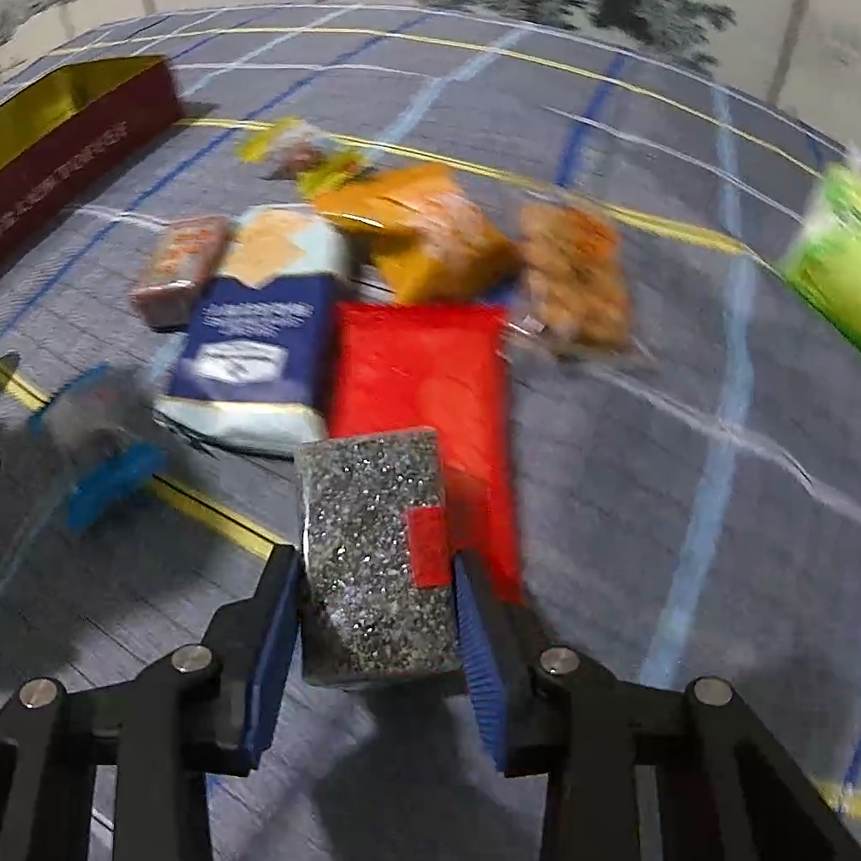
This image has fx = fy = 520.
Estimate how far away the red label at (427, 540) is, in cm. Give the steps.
Real size ≈ 1.7 cm
Opposite edges: (425, 507), (432, 586)
Apparent size = √((432 - 425)² + (586 - 507)²) = 79 px
Distance from the camera = focal length × real size / apparent size = 520 × 1.7 / 79 = 11.2 cm
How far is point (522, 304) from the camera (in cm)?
19.7
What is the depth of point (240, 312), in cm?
18.5
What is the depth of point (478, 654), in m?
0.087
